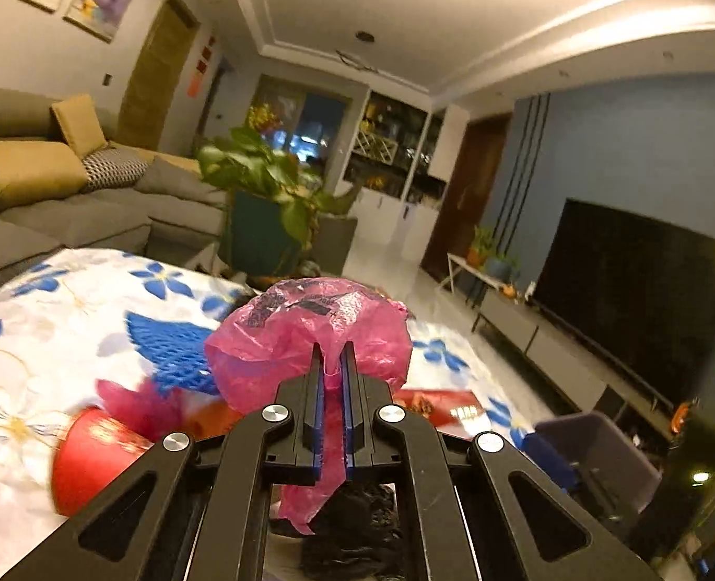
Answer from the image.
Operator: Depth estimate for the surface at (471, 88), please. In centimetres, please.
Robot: The surface at (471, 88) sits about 315.4 centimetres away.
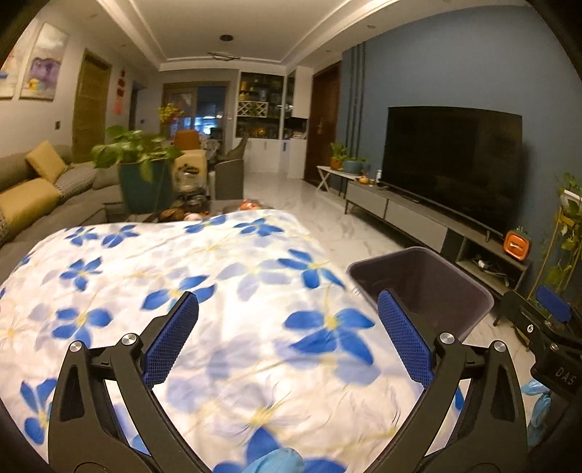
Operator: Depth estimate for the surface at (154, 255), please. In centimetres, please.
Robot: The surface at (154, 255) sits about 32.5 centimetres away.
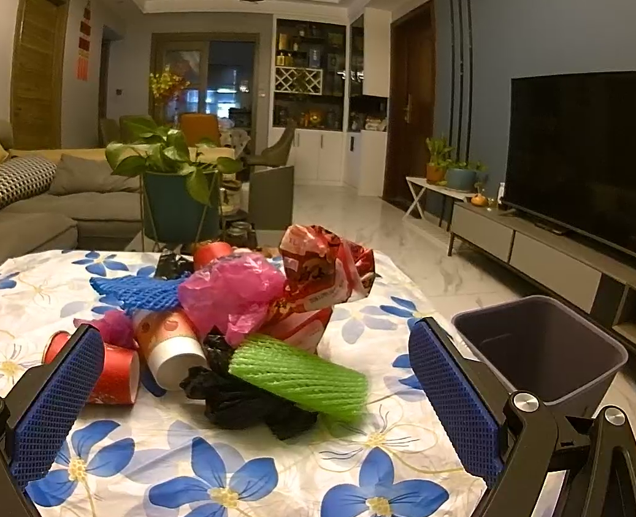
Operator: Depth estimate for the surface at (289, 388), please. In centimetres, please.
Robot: The surface at (289, 388) sits about 29.8 centimetres away.
